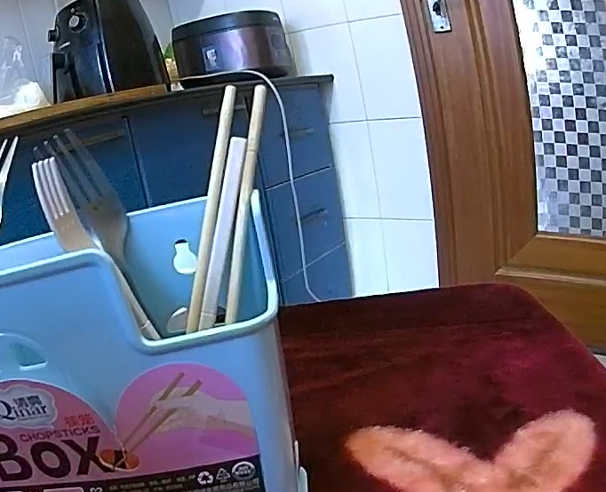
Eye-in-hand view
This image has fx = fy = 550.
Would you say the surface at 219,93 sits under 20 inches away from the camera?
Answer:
no
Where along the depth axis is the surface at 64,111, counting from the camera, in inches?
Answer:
32.0 inches
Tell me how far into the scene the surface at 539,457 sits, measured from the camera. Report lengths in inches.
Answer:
9.4 inches
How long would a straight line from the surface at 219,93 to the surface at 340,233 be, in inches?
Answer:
25.5 inches
